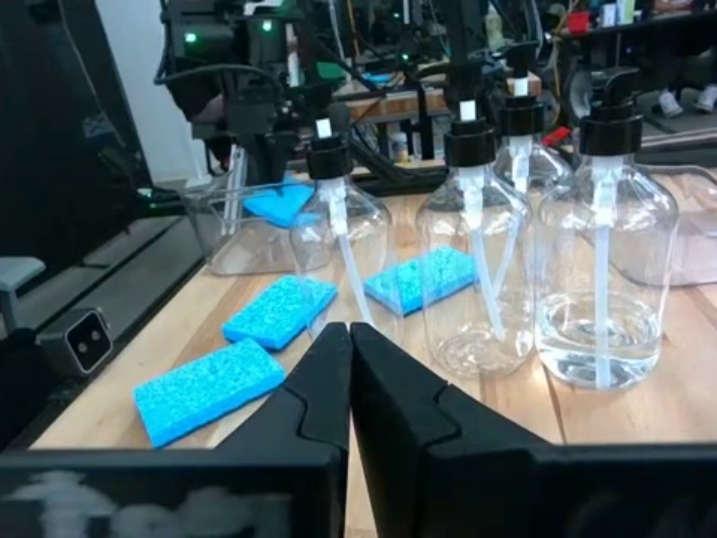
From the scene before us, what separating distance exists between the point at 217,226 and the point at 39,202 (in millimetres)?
2408

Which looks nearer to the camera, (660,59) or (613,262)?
(613,262)

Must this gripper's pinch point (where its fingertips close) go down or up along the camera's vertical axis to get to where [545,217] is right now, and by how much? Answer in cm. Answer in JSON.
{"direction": "up", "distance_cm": 5.0}

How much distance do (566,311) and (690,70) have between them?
4315 mm

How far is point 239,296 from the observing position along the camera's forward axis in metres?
0.497

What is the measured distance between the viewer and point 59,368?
39.3 centimetres

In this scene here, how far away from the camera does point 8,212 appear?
2183 millimetres

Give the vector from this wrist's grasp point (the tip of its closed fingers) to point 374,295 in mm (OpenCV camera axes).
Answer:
(9, -2, 208)

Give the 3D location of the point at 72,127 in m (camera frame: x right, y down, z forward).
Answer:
(-1.634, -0.808, 2.626)

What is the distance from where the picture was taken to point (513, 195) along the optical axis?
28.4cm

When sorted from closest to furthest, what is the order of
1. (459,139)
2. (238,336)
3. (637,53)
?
1. (459,139)
2. (238,336)
3. (637,53)

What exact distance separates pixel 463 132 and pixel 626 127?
82mm

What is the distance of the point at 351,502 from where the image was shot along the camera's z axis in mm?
263

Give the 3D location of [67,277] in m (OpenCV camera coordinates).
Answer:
(-1.614, 0.045, 2.552)

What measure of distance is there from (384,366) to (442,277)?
0.210m

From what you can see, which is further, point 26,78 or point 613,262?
point 26,78

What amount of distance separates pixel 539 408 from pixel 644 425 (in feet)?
0.179

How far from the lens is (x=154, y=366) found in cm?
40.1

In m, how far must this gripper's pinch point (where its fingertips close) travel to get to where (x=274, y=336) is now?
0.301

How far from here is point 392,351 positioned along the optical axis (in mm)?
90

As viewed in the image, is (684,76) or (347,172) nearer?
(347,172)

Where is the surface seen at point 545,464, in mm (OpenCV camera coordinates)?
(14, 14, 37)

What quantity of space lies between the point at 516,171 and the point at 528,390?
0.147 meters

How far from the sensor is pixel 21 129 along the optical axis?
89.82 inches

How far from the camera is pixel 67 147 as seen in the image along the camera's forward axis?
258.0 cm

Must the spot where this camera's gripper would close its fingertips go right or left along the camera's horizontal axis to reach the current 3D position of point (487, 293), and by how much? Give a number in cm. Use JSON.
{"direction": "right", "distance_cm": 7.2}

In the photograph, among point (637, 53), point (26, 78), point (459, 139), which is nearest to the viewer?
point (459, 139)
